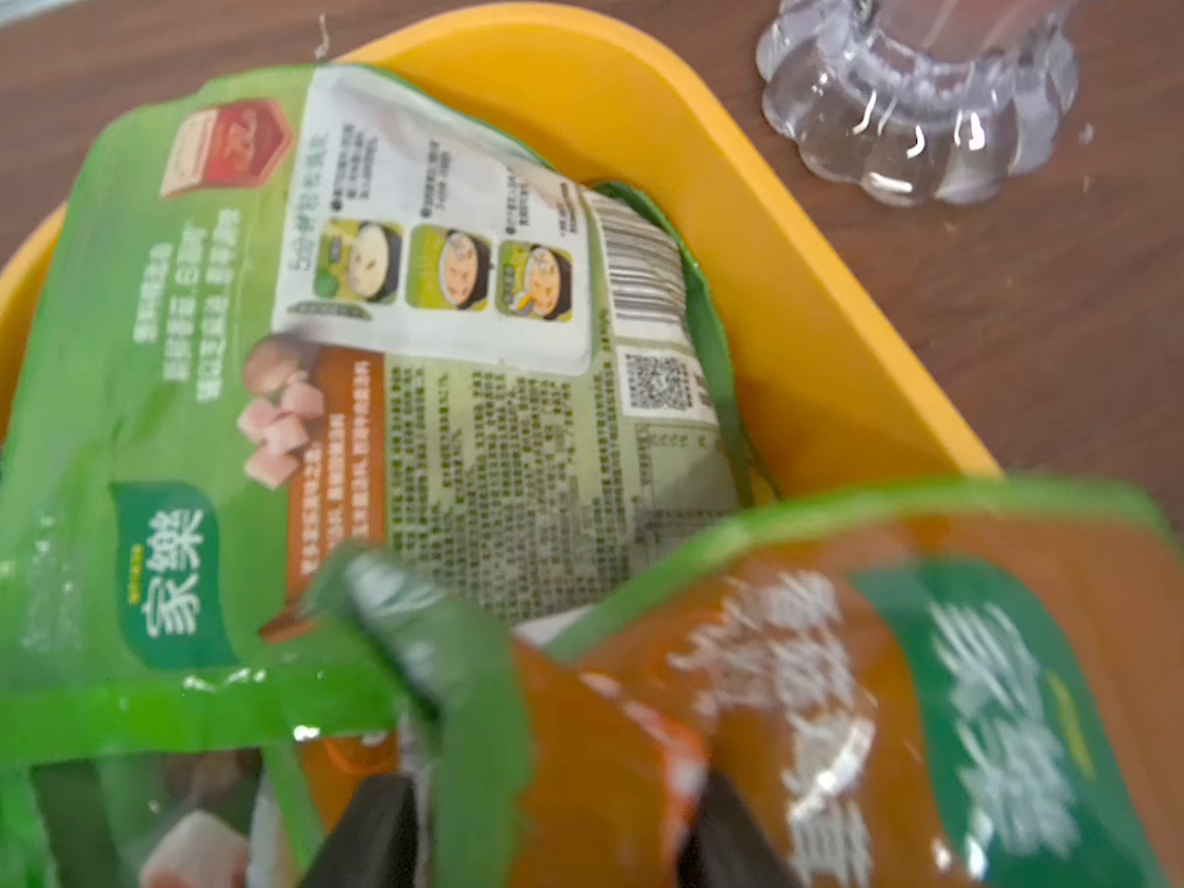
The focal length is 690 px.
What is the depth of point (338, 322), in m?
0.13
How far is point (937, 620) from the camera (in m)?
0.09
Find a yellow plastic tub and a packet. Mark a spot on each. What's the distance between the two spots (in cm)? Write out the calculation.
Yellow plastic tub: pixel (849, 415), depth ~ 13.4 cm
Packet: pixel (364, 335), depth ~ 13.1 cm
Offset across the image ~ 9.5 cm
Depth offset = 13.4 - 13.1 = 0.3 cm
Straight-line distance = sqrt(offset across the image**2 + depth offset**2) = sqrt(9.5**2 + 0.3**2) = 9.5 cm
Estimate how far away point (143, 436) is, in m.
0.12
